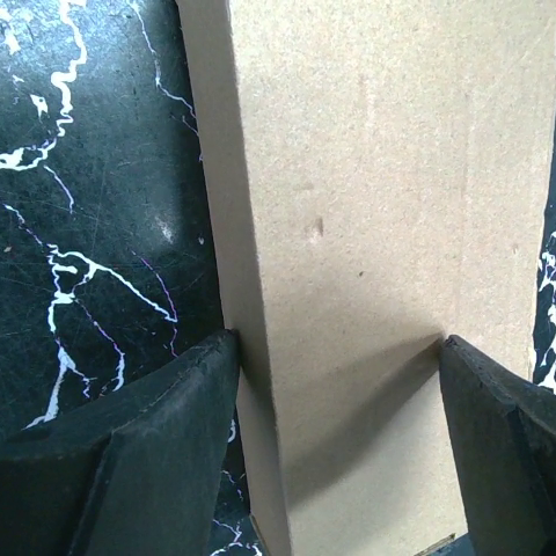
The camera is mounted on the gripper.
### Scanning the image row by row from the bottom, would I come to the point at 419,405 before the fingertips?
yes

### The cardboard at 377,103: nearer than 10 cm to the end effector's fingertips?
yes

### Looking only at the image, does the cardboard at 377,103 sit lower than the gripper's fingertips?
no

